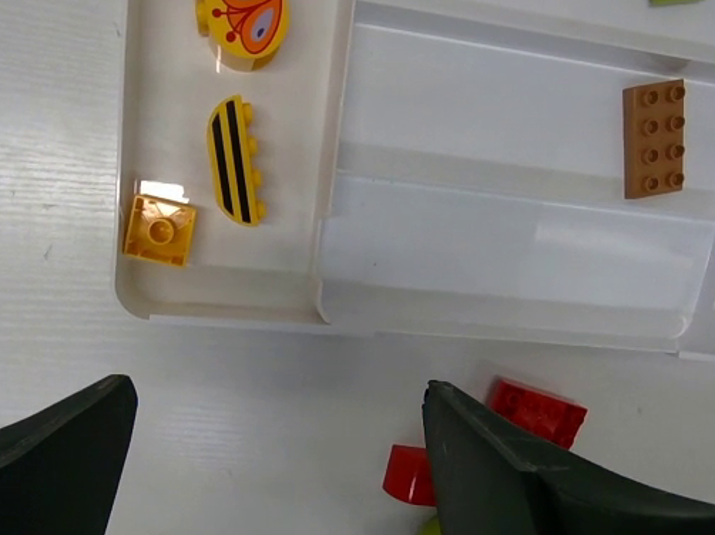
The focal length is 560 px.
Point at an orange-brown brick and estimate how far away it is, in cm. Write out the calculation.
Location: (654, 106)
Edges: (655, 84), (655, 194)
Span in pixels = 194 - 84 = 110 px
Real span: about 6.1 cm
Depth = focal length * real span / span in pixels = 560 * 6.1 / 110 = 31.1 cm
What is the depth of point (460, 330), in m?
0.347
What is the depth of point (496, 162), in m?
0.325
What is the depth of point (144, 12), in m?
0.280
